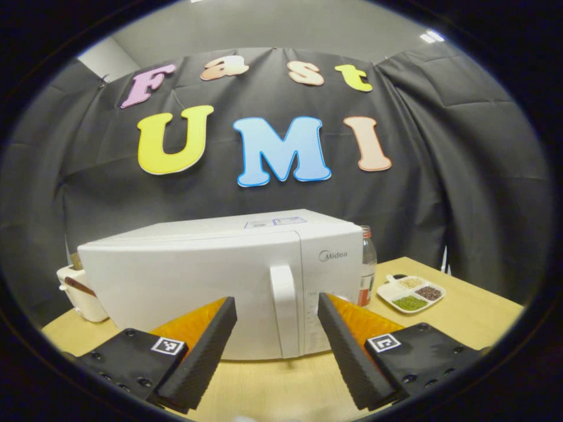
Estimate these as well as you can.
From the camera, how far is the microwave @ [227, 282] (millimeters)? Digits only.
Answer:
200
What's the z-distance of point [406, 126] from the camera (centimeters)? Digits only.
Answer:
78.4
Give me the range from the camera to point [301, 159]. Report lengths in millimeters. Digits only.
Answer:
711
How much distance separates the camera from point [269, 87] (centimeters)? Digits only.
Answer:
70.7
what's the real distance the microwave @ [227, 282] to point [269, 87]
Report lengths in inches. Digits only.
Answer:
36.0
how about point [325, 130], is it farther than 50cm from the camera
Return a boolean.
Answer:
true
